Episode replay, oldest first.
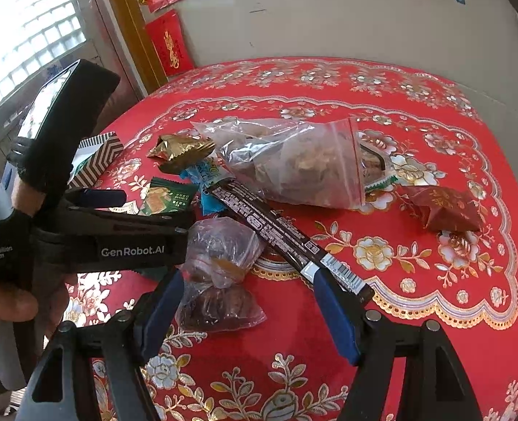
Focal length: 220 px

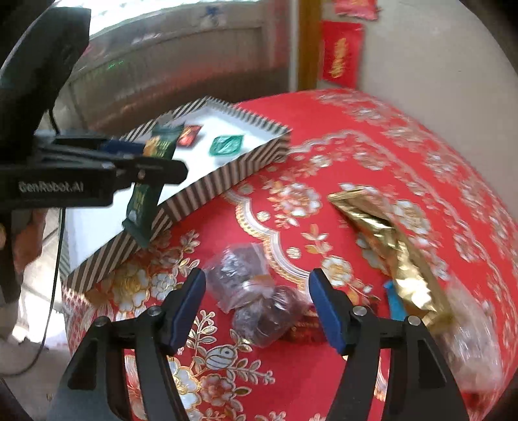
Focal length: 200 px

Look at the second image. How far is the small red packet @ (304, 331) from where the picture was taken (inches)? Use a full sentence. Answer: The small red packet @ (304, 331) has a depth from the camera of 5.2 inches.
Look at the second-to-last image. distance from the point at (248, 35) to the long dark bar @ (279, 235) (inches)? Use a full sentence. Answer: The point at (248, 35) and the long dark bar @ (279, 235) are 25.3 inches apart.
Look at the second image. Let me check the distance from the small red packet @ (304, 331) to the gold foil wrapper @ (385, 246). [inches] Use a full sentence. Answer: Taking depth into account, the small red packet @ (304, 331) and the gold foil wrapper @ (385, 246) are 3.8 inches apart.
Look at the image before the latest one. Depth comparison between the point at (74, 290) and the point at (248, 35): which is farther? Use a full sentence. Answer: Comparing how far the point at (74, 290) and the point at (248, 35) are from the camera, the farther is the point at (248, 35).
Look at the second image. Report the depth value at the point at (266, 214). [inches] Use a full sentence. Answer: The point at (266, 214) sits 8.0 inches from the camera.
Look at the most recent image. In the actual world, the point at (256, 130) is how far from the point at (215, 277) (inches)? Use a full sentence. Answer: Measured in 3D, the distance from the point at (256, 130) to the point at (215, 277) is 8.9 inches.
